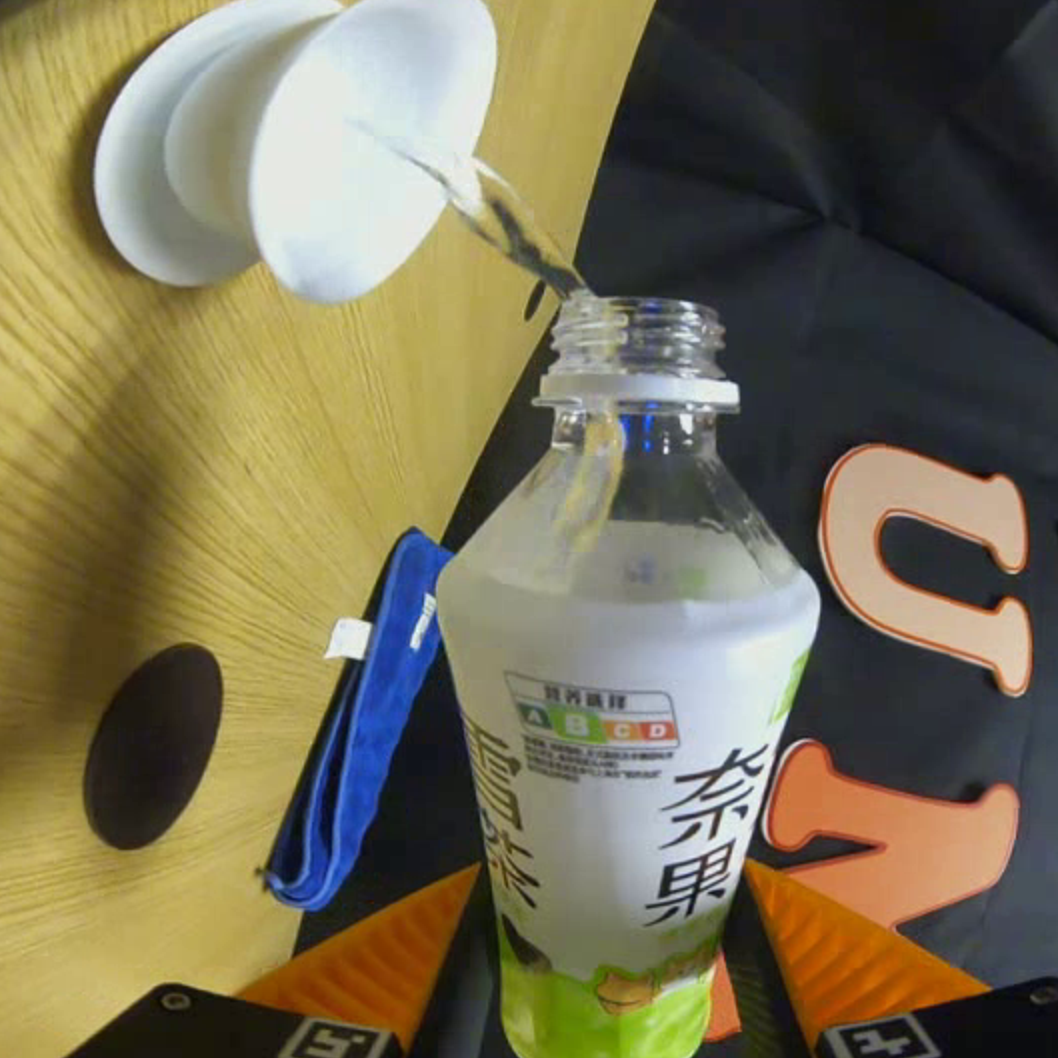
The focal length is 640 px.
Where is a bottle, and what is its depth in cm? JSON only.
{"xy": [629, 601], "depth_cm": 7.5}
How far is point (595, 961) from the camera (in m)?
0.100
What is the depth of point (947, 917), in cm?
47.8
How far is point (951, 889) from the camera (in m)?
0.488
